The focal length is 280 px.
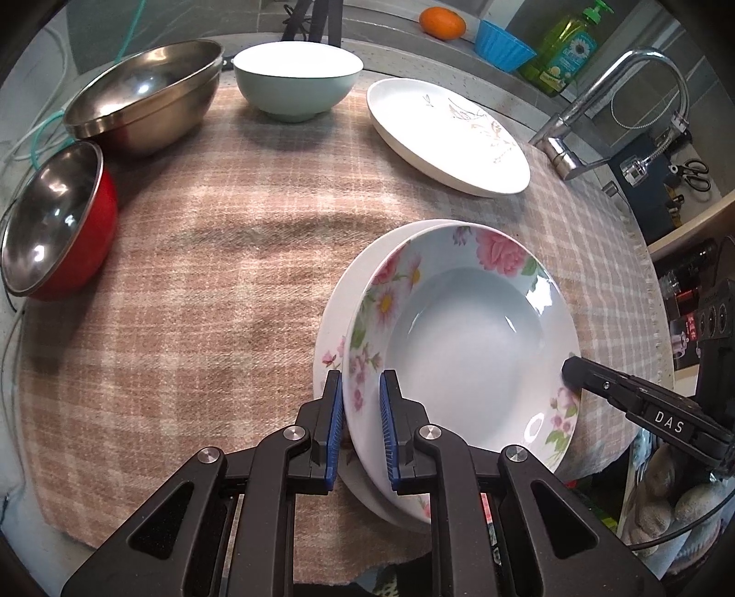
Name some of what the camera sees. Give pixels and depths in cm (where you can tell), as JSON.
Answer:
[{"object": "faucet", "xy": [594, 93]}, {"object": "red bowl", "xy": [60, 220]}, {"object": "blue cup", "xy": [503, 46]}, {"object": "plaid cloth", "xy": [206, 275], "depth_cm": 15.4}, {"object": "mint bowl", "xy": [296, 77], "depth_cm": 14.5}]

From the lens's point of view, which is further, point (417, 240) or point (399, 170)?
point (399, 170)

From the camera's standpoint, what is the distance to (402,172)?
8.49 inches

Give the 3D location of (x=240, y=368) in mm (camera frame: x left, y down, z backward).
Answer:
(68, 35, -144)

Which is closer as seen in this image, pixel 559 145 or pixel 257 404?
pixel 257 404

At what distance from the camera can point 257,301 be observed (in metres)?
0.157

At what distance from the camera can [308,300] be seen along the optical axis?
0.549 feet

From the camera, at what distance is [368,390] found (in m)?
0.128

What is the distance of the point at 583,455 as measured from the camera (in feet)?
0.620

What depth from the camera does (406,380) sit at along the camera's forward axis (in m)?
0.151

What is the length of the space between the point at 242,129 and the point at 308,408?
227mm

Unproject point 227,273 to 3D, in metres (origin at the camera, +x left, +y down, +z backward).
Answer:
(0.083, -0.020, -0.158)

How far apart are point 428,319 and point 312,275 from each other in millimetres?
75

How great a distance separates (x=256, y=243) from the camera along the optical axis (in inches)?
6.58

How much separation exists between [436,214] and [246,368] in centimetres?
17.5

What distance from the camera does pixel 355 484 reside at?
0.115m

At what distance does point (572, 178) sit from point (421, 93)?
0.856 ft

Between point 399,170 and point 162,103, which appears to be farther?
point 399,170
